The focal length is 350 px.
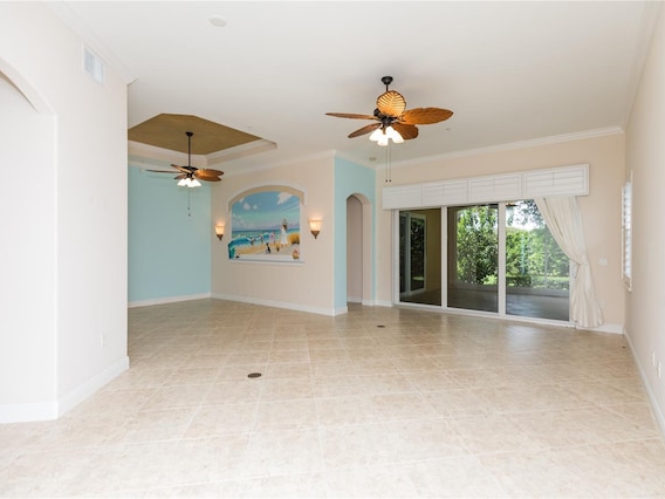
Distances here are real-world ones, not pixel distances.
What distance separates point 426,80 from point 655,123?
2204 millimetres

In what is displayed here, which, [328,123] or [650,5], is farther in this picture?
[328,123]

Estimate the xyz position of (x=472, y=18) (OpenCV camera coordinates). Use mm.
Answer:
(1202, -1979, 2937)

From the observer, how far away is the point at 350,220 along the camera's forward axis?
8902mm

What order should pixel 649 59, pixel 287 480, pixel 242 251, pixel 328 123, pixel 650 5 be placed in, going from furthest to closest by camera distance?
pixel 242 251, pixel 328 123, pixel 649 59, pixel 650 5, pixel 287 480

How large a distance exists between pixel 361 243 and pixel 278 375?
522 centimetres

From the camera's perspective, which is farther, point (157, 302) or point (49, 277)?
point (157, 302)

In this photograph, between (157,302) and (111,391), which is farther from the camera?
(157,302)

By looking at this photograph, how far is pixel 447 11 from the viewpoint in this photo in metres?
2.86

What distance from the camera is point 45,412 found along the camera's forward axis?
9.60 ft

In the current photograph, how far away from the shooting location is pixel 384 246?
318 inches

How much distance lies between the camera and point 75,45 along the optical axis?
126 inches

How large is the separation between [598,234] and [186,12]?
6.41 meters

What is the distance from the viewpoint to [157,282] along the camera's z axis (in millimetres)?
8479

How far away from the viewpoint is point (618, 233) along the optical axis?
5.37 meters

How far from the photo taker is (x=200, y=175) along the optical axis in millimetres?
6469

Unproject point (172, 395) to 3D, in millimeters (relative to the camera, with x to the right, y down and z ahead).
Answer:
(-1521, 1394, 3389)

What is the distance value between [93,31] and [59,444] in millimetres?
3435

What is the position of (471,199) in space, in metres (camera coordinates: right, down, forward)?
(2.73, -0.98, 6.74)

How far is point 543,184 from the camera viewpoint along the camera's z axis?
234 inches

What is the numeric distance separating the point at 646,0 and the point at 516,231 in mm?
4184

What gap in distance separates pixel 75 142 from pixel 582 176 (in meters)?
6.85

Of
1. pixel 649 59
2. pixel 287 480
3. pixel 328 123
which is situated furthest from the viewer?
pixel 328 123
